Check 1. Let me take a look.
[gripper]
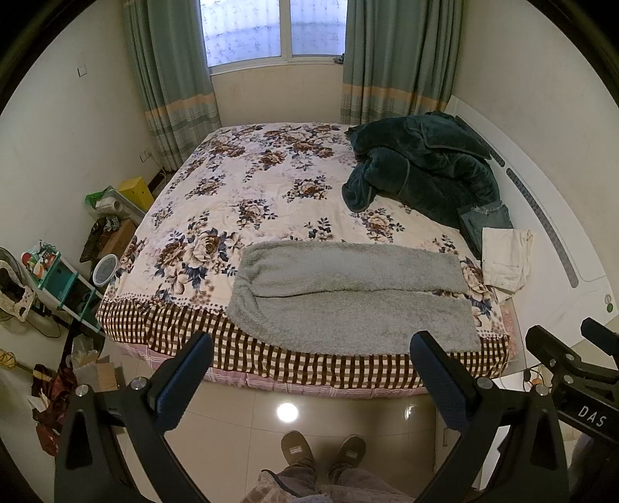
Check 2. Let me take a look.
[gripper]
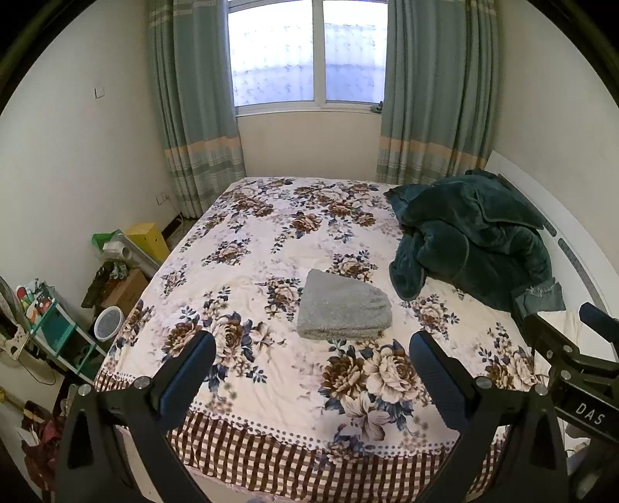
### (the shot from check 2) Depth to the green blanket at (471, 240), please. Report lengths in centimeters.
83.3

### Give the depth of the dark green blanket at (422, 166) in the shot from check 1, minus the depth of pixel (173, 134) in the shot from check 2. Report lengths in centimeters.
-65.1

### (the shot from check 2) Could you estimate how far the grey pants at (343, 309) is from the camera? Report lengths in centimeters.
78.0

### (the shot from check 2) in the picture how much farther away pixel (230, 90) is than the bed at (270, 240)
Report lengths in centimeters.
30.8

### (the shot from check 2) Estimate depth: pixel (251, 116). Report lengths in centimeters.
165.0

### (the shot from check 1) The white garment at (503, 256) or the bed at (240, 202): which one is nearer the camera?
white garment

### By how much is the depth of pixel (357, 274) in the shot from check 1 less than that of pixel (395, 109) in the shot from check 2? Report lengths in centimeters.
48.8

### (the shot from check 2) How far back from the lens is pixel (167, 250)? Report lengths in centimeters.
176.9

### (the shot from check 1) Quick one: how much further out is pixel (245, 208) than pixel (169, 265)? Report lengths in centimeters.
19.1

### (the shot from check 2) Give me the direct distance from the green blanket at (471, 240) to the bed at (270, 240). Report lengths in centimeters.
94.5

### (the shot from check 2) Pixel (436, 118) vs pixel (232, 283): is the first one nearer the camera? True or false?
false

